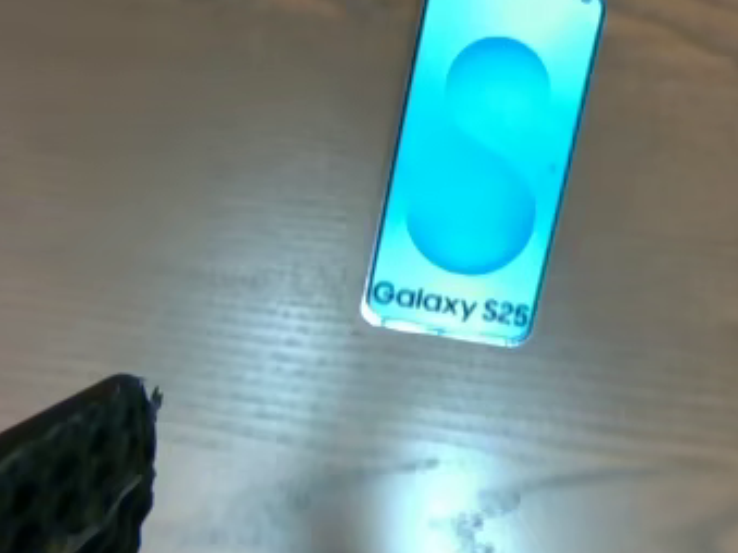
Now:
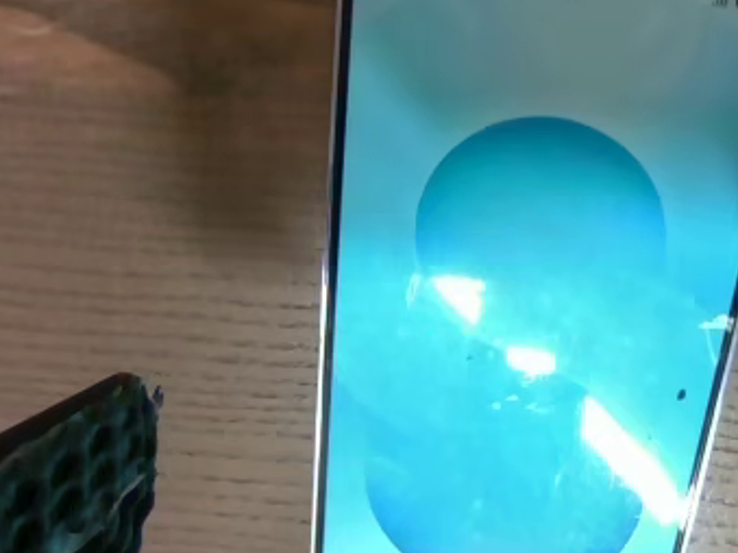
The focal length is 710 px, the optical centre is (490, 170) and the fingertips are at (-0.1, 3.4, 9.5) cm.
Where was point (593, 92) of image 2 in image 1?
[524, 29]
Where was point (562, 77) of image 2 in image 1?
[513, 22]
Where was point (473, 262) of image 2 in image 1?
[470, 98]
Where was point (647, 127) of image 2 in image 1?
[545, 45]
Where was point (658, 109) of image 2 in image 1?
[549, 39]
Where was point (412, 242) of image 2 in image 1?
[443, 86]
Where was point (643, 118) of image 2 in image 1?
[543, 42]
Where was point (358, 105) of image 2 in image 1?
[428, 26]
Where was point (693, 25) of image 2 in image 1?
[563, 6]
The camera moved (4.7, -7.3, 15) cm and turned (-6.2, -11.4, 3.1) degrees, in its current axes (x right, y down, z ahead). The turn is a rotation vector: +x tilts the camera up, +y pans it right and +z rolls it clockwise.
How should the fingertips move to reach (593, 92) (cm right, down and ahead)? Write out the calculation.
Same point in image 1: (524, 29)
Lens distortion: small
Without the rotation = (524, 29) rotated by (6.2, 11.4, -3.1) degrees = (662, -64)
Disparity in y = -64 - 92 = -156 px
Pixels from centre = -64 - 170 = -234 px
Depth = (focal length · move down - pixels from centre · move ahead) / disparity = (710 · (-7.3) - (-234) · 15) / (-156) = (-5183 - (-3510)) / (-156) = -1673 / (-156) = 10.7 cm
Right of the camera = (x - centre x) · depth / focal length = (593 - 490) · 10.7 / 710 = 1.6 cm
Down from the camera = (y - centre y) · depth / focal length = (92 - 170) · 10.7 / 710 = -1.2 cm
From the fingertips = (right, down, depth) - fingertips = (1.6, -1.2, 10.7) - (-0.1, 3.4, 9.5) = (1.7, -4.6, 1.2) cm
If I closed now, would that point be between the fingertips? no
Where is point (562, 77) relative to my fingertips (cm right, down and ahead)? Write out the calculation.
Same point in image 1: (513, 22)
Lens distortion: small
Without the rotation = (513, 22) rotated by (6.2, 11.4, -3.1) degrees = (649, -71)
Disparity in y = -71 - 77 = -148 px
Pixels from centre = -71 - 170 = -241 px
Depth = (focal length · move down - pixels from centre · move ahead) / disparity = (710 · (-7.3) - (-241) · 15) / (-148) = (-5183 - (-3615)) / (-148) = -1568 / (-148) = 10.6 cm
Right of the camera = (x - centre x) · depth / focal length = (562 - 490) · 10.6 / 710 = 1.1 cm
Down from the camera = (y - centre y) · depth / focal length = (77 - 170) · 10.6 / 710 = -1.4 cm
From the fingertips = (right, down, depth) - fingertips = (1.1, -1.4, 10.6) - (-0.1, 3.4, 9.5) = (1.2, -4.8, 1.1) cm
If I closed now, would that point be between the fingertips? no
